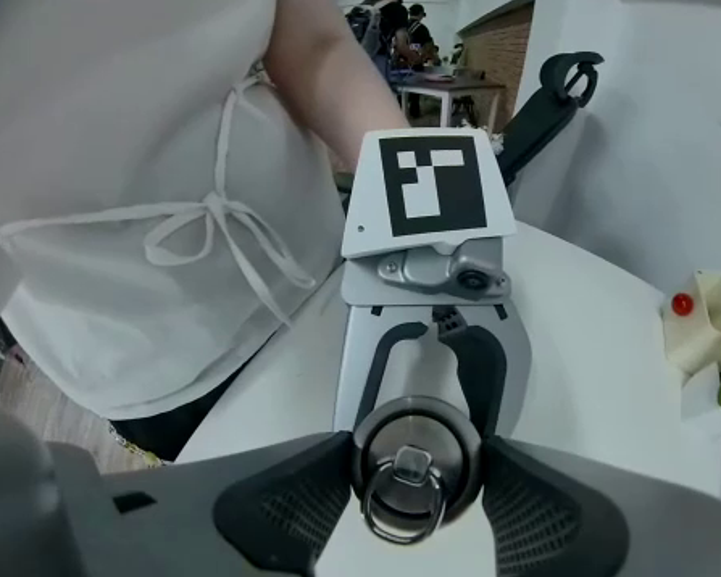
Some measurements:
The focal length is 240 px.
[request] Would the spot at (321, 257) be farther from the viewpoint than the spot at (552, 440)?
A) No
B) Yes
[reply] B) Yes
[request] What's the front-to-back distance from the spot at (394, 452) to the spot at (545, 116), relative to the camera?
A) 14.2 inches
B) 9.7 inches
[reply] A) 14.2 inches
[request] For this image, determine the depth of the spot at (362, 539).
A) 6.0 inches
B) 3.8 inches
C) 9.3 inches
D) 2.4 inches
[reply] A) 6.0 inches
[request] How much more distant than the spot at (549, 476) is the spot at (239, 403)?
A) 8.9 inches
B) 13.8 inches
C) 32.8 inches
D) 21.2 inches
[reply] A) 8.9 inches
